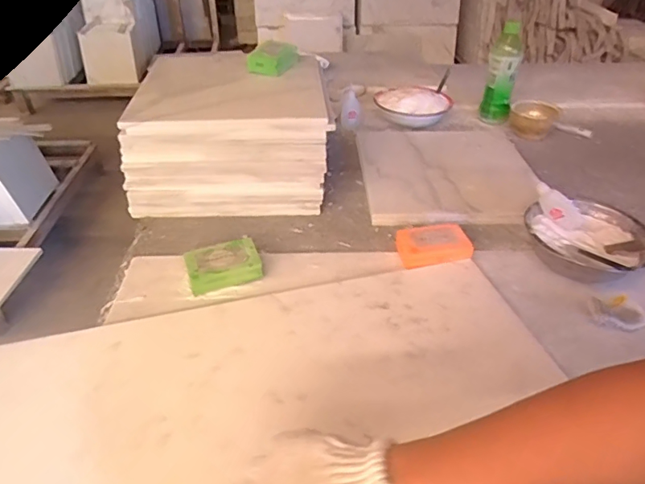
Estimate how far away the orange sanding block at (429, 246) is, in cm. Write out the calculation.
Edge pixels: (397, 251), (469, 239)
Actual size ≈ 10.2 cm
Apparent size = √((469 − 397)² + (251 − 239)²) = 73 px
Focal length ≈ 480 px
Depth = focal length × actual size / apparent size = 480 × 10.2 / 73 = 67.1 cm
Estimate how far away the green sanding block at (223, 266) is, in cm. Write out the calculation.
Edge pixels: (187, 274), (260, 256)
Actual size ≈ 9.9 cm
Apparent size = √((260 − 187)² + (274 − 256)²) = 75 px
Depth = focal length × actual size / apparent size = 480 × 9.9 / 75 = 63.4 cm
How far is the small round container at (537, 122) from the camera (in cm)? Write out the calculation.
Edge pixels: (508, 118), (558, 118)
Actual size ≈ 10.7 cm
Apparent size = 558 − 508 = 50 px
Depth = focal length × actual size / apparent size = 480 × 10.7 / 50 = 102.7 cm
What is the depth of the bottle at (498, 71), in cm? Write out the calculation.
Edge pixels: (514, 20), (490, 124)
Actual size ≈ 22.6 cm
Apparent size = √((514 − 490)² + (124 − 20)²) = 107 px
Depth = focal length × actual size / apparent size = 480 × 22.6 / 107 = 101.4 cm
